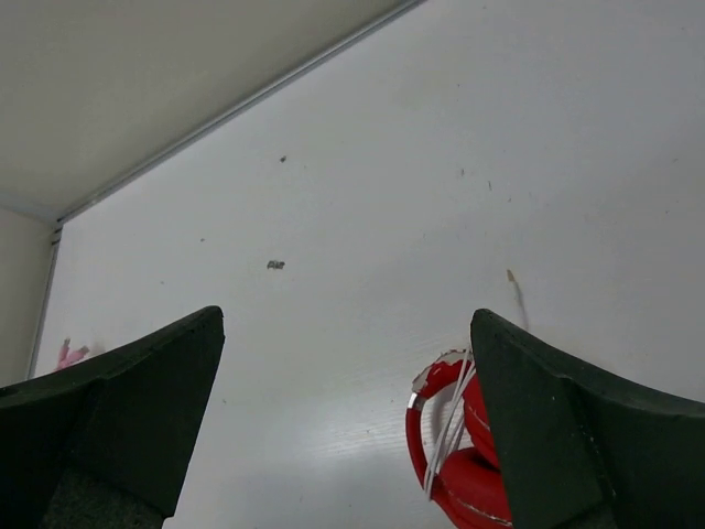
(1) What depth would a depth sensor at the camera report for the red headphones at (463,452)? Use centimetres. Just the number.
Solution: 33.4
(2) How far is the spot at pixel (556,369) from me, looking through this camera? Use centimetres. Just the number.
Solution: 9.0
(3) For this image, determine the depth of the spot at pixel (461,298). Use centimetres. Just the number.
Solution: 42.8
